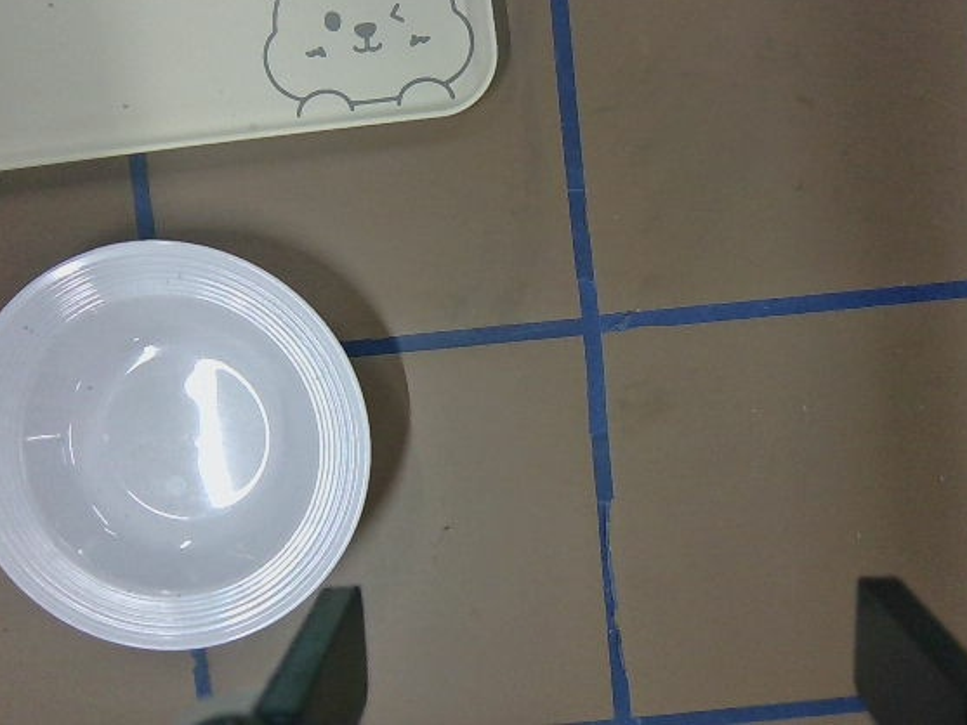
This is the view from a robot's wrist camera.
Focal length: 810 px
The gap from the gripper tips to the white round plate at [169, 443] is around 38 centimetres.
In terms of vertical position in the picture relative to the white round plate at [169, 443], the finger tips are further down.
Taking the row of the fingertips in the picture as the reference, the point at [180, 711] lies below it.
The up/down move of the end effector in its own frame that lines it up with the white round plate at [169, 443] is 5 centimetres down.
